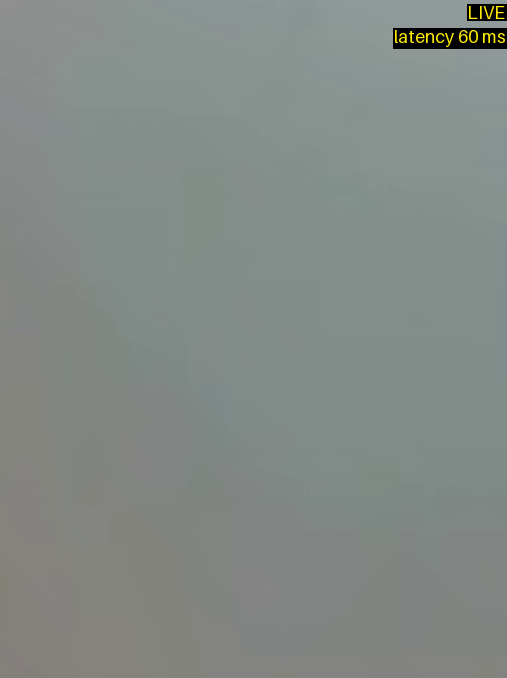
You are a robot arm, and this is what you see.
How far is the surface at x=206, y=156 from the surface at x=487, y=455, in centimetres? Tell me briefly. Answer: Somewhere around 13.0 cm.
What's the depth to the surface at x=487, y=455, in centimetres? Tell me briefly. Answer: The depth is 38.8 cm.
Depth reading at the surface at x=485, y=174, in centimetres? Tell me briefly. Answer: 39.2 cm or so.
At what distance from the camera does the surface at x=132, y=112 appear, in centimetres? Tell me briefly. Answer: Maybe 47.7 cm.
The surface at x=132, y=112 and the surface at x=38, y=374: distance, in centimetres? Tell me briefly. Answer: 8.8 cm or so.
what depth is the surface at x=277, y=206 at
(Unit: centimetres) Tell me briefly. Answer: Estimated at 43.7 cm.
